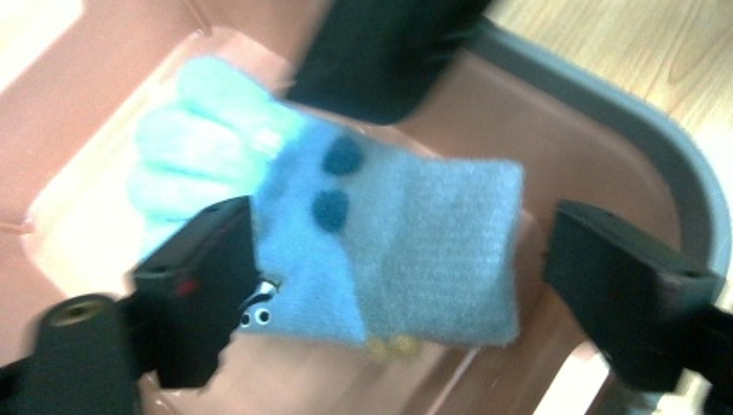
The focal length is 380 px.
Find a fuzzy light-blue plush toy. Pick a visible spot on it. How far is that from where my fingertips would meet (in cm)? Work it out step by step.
Where the fingertips would meet: pixel (398, 232), depth ≈ 11.4 cm
Fuzzy light-blue plush toy: pixel (386, 229), depth ≈ 12.0 cm
Forward = object depth - fingertip depth = 12.0 - 11.4 = 0.6 cm
Right of the fingertips ≈ -0.3 cm
Down from the fingertips ≈ -0.1 cm
Straight-line distance = sqrt(forward^2 + right^2 + down^2) = sqrt(0.6^2 + (-0.3)^2 + (-0.1)^2) = 0.7 cm
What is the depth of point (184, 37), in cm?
22.7
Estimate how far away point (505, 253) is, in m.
0.108
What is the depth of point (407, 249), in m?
0.117
